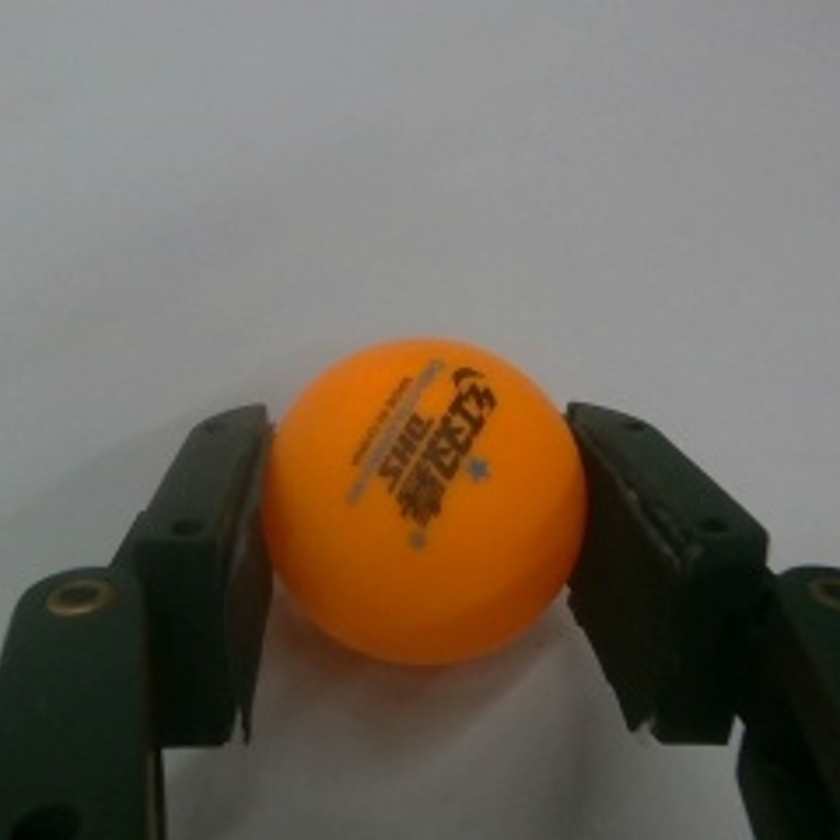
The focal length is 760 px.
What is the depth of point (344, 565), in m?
0.08
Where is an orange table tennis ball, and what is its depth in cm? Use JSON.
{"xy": [421, 502], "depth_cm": 7.1}
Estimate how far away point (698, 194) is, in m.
0.16
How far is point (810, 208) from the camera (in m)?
0.17
